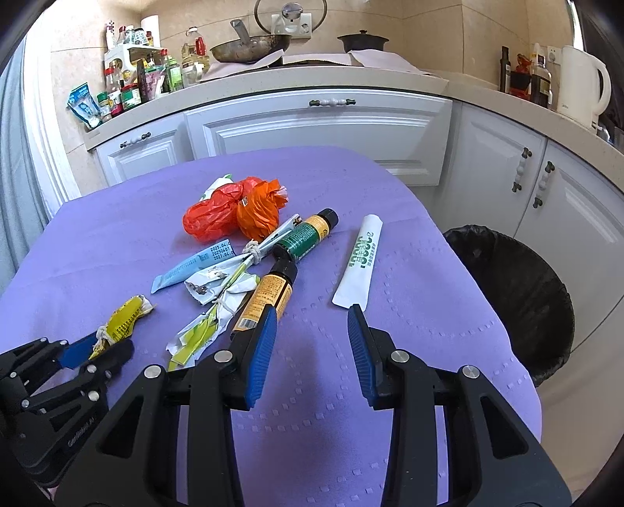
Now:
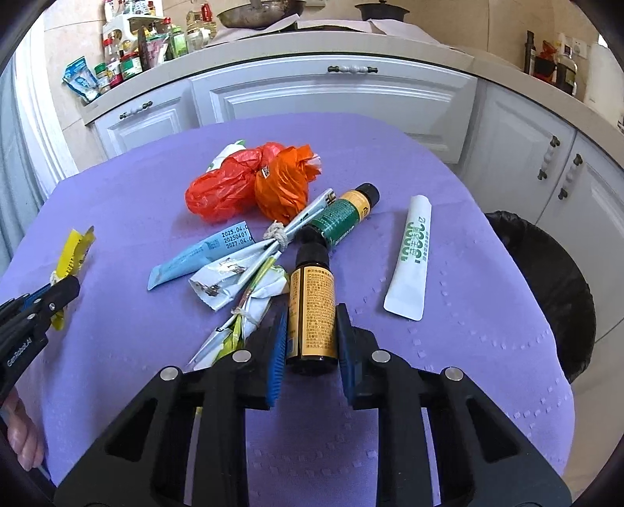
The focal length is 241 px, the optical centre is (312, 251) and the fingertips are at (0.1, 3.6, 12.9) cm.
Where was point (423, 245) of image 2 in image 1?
[368, 254]
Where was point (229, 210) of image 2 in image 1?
[217, 232]
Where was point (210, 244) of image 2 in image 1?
[201, 257]
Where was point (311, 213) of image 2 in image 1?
[280, 233]
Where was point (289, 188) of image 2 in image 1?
[262, 214]
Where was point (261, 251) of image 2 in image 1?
[240, 262]
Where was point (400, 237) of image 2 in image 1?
[351, 249]
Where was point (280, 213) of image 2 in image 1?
[256, 233]
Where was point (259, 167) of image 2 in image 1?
[240, 197]
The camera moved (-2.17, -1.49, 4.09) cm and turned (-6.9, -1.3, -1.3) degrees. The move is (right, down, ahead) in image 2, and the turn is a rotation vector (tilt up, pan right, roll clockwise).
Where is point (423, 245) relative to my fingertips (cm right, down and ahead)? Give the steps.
Same point in image 1: (368, 254)
Lens distortion: too large to triangulate
Depth ~ 14.2 cm
Right of the camera ~ 7.0 cm
Down from the camera ~ -0.4 cm
Offset = (right, down, depth) - fingertips = (7.0, -0.4, 14.2) - (0.1, 3.6, 12.9) = (6.9, -4.0, 1.3) cm
Would closing now pinch that exact spot? no
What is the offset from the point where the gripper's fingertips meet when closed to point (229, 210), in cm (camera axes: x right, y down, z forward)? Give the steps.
Same point in image 1: (217, 232)
Lens distortion: small
With the camera's turn undone = (217, 232) rotated by (6.9, 1.3, 1.3) degrees = (222, 201)
Disparity in y = 201 - 210 = -9 px, too small to triangulate
Depth ~ 16.9 cm
Right of the camera ~ -6.2 cm
Down from the camera ~ -3.0 cm
Offset = (right, down, depth) - fingertips = (-6.2, -3.0, 16.9) - (0.1, 3.6, 12.9) = (-6.3, -6.6, 4.0) cm
Would closing now pinch that exact spot? no
